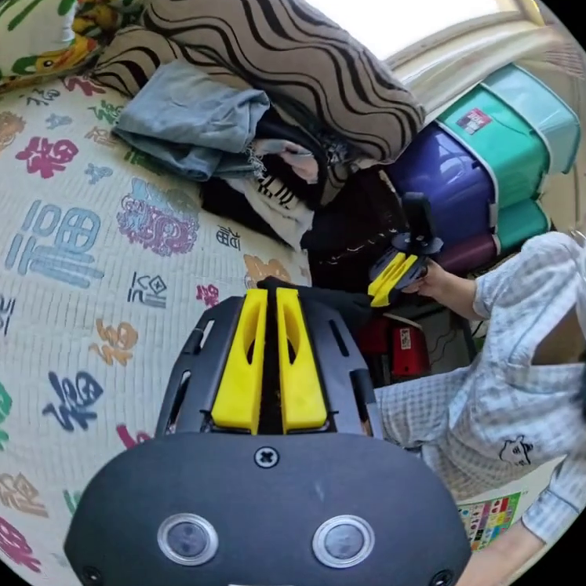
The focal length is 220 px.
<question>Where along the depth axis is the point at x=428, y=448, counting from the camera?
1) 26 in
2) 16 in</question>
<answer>2) 16 in</answer>
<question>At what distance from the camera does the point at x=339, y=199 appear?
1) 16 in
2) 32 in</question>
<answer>2) 32 in</answer>
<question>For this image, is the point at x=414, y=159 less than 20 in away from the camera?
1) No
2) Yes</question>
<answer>1) No</answer>
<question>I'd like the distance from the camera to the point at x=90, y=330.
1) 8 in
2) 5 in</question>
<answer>1) 8 in</answer>
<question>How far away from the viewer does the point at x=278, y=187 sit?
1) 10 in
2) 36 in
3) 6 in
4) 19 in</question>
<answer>4) 19 in</answer>
